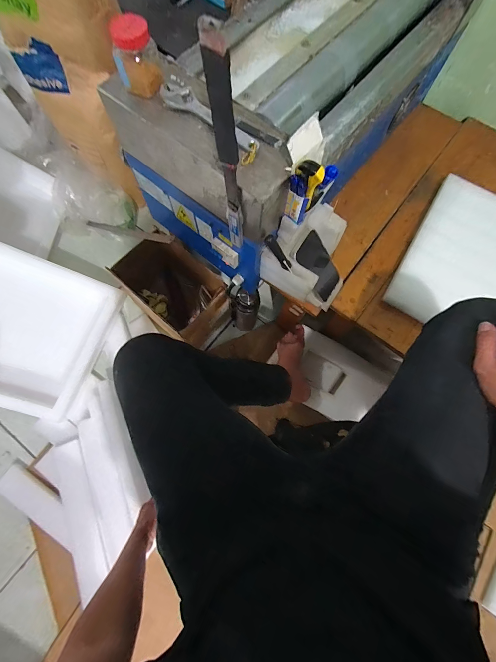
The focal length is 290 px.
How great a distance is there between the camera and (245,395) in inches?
28.25

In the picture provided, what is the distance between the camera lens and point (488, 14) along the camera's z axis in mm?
718

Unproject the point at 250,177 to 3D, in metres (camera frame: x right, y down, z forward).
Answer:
(0.004, -0.228, 0.428)

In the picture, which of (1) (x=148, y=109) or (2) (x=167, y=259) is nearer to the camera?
(1) (x=148, y=109)

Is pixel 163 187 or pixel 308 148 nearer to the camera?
pixel 308 148

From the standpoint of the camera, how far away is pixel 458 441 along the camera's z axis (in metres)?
0.38

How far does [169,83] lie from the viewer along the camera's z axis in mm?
467

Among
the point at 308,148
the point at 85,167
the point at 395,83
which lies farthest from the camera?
the point at 85,167

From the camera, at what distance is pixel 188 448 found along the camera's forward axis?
535 millimetres

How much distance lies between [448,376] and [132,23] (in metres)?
0.66

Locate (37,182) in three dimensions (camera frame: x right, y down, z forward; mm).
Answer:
(-759, -533, 1035)

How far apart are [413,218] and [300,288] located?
45.8 cm

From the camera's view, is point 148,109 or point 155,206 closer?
point 148,109

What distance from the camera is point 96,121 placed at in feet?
3.00

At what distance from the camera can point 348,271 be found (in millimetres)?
723

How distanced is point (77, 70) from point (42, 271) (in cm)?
56.3

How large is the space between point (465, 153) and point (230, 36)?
28.94 inches

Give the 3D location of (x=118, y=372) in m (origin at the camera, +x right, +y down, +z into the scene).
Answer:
(-0.240, 0.076, 0.536)

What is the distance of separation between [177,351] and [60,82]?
0.86m

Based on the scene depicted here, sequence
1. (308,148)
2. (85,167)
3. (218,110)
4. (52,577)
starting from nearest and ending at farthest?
1. (218,110)
2. (308,148)
3. (52,577)
4. (85,167)

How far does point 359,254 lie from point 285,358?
0.34 m

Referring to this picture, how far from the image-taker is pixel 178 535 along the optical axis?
46.2 centimetres

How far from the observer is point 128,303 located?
3.596ft
